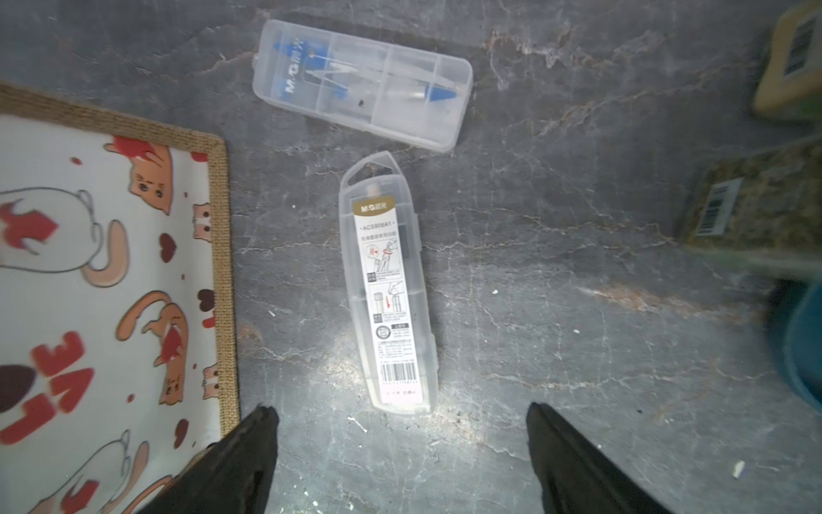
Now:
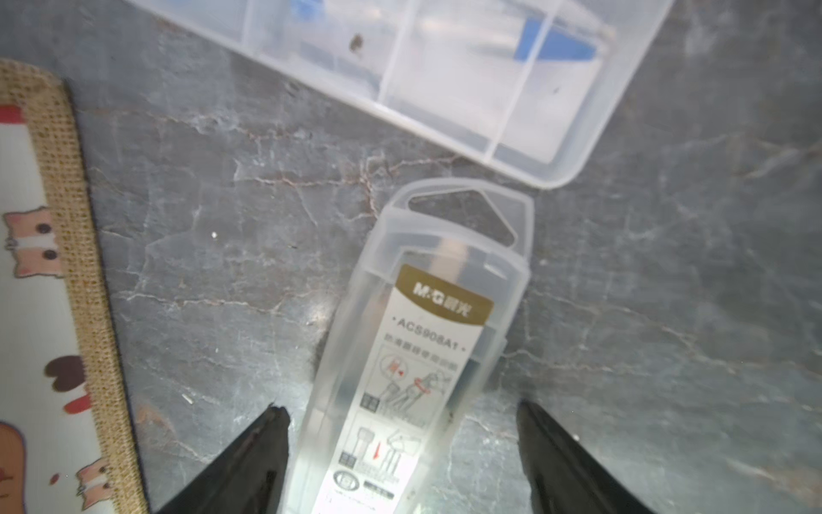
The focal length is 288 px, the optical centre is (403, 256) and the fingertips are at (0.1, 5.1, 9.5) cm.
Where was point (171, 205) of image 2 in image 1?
[272, 194]
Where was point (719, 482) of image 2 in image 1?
[578, 304]
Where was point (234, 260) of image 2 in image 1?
[304, 218]
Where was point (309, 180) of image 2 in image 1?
[342, 169]
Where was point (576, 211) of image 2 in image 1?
[469, 163]
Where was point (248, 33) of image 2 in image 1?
[314, 107]
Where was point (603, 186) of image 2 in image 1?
[478, 150]
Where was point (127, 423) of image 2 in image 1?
[233, 337]
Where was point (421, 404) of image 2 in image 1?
[392, 261]
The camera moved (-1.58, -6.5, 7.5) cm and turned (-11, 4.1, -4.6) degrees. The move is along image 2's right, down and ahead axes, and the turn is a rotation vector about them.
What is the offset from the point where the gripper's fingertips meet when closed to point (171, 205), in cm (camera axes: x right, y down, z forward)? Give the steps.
Match in image 1: (272, 194)
Lens distortion: small
Without the rotation = (272, 194) rotated by (11, -4.1, 4.6) degrees = (244, 117)
Disparity in y = 117 - 205 = -88 px
Pixels from centre = 117 - 256 = -139 px
Depth = (focal length * move down - pixels from centre * move ahead) / disparity = (288 * (-6.5) - (-139) * 7.5) / (-88) = (-1872 - (-1042.5)) / (-88) = -829.5 / (-88) = 9.4 cm
Right of the camera: about -7.6 cm
Down from the camera: about -1.5 cm
From the fingertips = (right, down, depth) - fingertips = (-7.6, -1.5, 9.4) - (0.1, 5.1, 9.5) = (-7.7, -6.6, -0.1) cm
Is that point where the fingertips would close? no
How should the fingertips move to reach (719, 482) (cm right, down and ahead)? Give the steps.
Match in image 1: (578, 304)
Lens distortion: small
Without the rotation = (578, 304) rotated by (11, -4.1, 4.6) degrees = (546, 260)
Disparity in y = 260 - 482 = -222 px
Pixels from centre = 260 - 256 = 4 px
Depth = (focal length * move down - pixels from centre * move ahead) / disparity = (288 * (-6.5) - 4 * 7.5) / (-222) = (-1872 - 30) / (-222) = -1902 / (-222) = 8.6 cm
Right of the camera: about 9.4 cm
Down from the camera: about 6.3 cm
From the fingertips = (right, down, depth) - fingertips = (9.4, 6.3, 8.6) - (0.1, 5.1, 9.5) = (9.3, 1.2, -0.9) cm
Is that point where the fingertips would close? no
